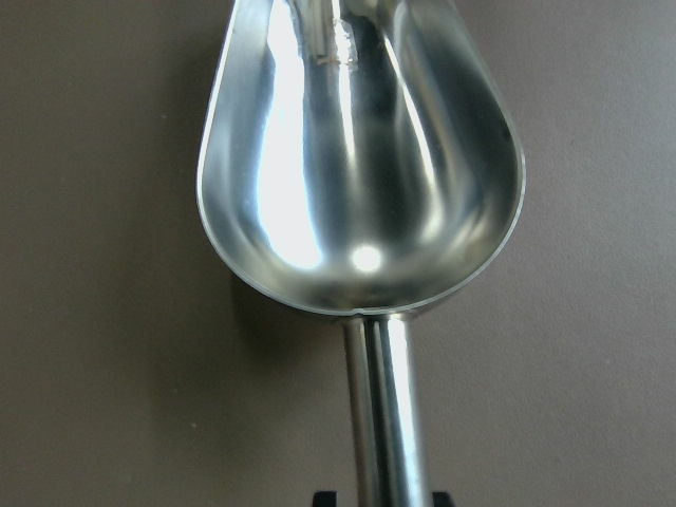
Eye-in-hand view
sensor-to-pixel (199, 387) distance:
17.1 cm
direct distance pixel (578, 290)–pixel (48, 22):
23.5 cm
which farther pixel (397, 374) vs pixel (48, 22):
pixel (48, 22)
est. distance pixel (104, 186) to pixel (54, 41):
6.8 cm
